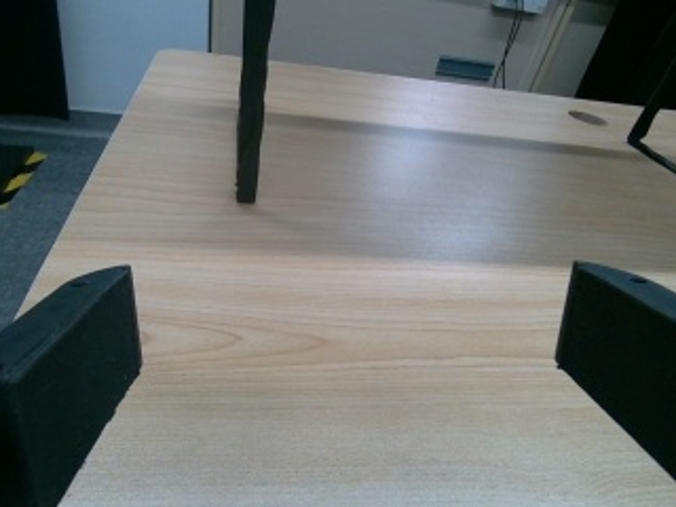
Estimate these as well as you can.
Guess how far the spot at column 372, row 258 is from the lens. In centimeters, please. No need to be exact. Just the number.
28
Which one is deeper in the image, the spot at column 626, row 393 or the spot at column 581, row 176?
spot at column 581, row 176
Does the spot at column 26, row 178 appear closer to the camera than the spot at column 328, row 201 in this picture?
no
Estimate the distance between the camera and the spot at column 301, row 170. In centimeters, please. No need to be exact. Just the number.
36
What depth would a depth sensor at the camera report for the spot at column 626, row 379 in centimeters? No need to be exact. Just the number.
9
